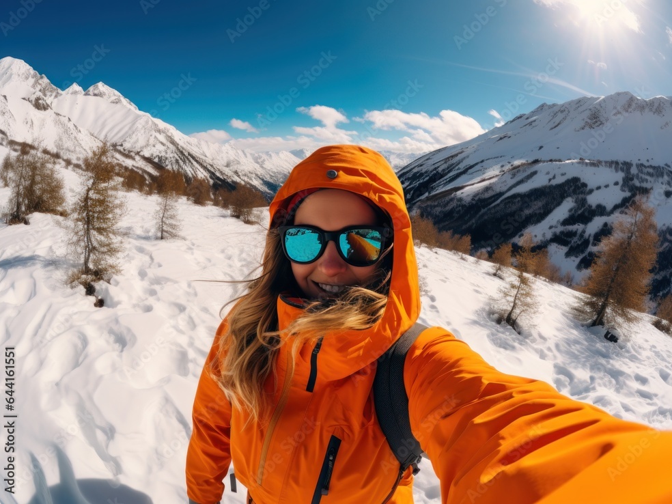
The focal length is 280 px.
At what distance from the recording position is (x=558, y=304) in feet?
57.2

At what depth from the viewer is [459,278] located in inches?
641

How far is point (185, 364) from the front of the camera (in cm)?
448

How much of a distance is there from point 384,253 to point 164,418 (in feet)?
11.8

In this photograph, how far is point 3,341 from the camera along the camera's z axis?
4.09 m

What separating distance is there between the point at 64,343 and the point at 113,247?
3.57m

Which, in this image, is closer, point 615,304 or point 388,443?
point 388,443

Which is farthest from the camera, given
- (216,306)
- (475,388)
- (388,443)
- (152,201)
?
(152,201)

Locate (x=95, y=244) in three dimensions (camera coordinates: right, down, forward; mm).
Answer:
(-5871, -192, 6952)

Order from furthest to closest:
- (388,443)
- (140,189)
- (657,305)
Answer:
1. (657,305)
2. (140,189)
3. (388,443)

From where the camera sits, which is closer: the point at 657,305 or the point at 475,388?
the point at 475,388

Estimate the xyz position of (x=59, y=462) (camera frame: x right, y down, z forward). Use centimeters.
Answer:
(-248, 188, 255)

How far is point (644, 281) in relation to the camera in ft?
46.0

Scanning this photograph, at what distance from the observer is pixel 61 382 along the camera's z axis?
3.51 metres

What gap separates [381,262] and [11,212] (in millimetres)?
16631

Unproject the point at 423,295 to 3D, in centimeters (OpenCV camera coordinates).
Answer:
(337, 166, 1087)

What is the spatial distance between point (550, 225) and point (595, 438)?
9598 centimetres

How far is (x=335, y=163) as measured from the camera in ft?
4.83

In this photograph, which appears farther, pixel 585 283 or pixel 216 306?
pixel 585 283

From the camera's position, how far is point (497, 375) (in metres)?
1.21

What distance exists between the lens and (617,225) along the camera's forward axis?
14759 mm

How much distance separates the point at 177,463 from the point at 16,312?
433cm

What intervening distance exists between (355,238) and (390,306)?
39 centimetres
